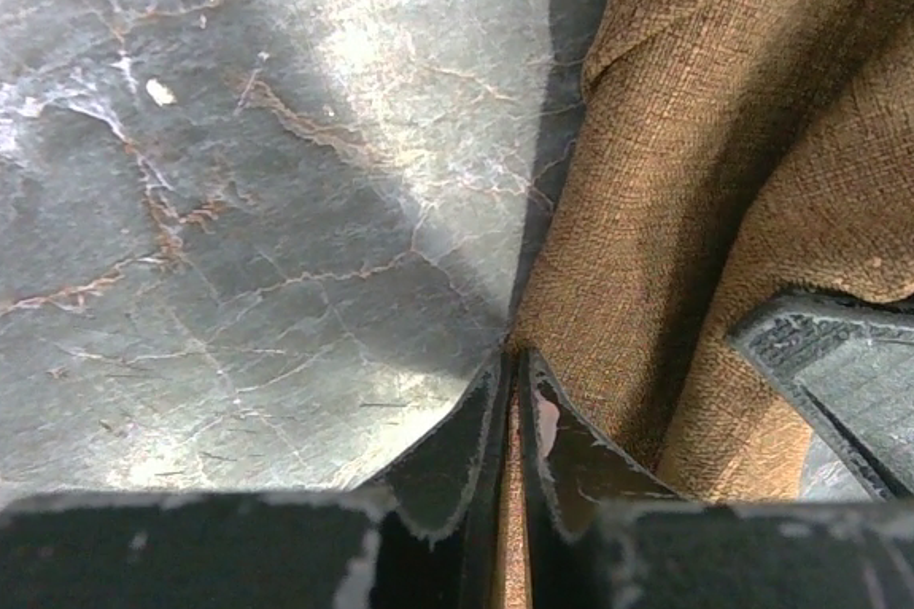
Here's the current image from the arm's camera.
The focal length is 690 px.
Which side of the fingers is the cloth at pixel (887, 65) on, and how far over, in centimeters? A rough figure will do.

6 right

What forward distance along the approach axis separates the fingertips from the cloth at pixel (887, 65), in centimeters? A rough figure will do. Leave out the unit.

2

